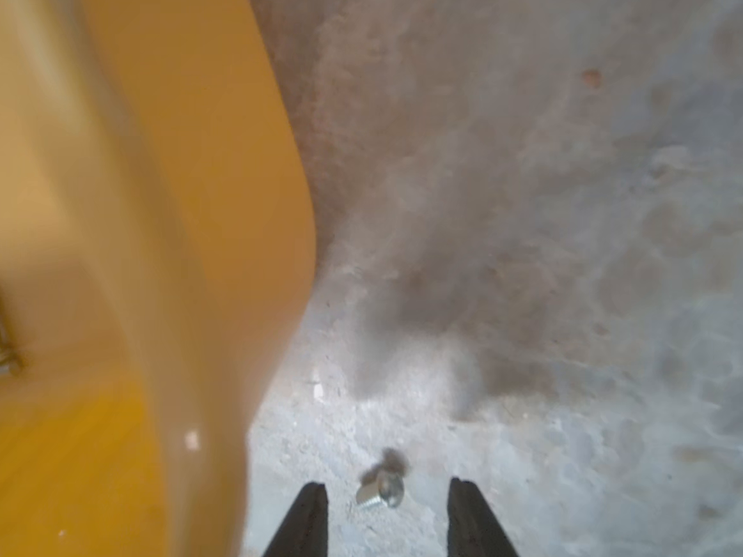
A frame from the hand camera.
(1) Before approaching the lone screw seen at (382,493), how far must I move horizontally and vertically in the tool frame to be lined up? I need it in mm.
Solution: left by 2 millimetres, down by 21 millimetres
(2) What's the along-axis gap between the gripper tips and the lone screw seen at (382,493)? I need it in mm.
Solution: 17 millimetres
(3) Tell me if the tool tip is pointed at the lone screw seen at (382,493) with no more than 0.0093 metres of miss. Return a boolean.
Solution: false
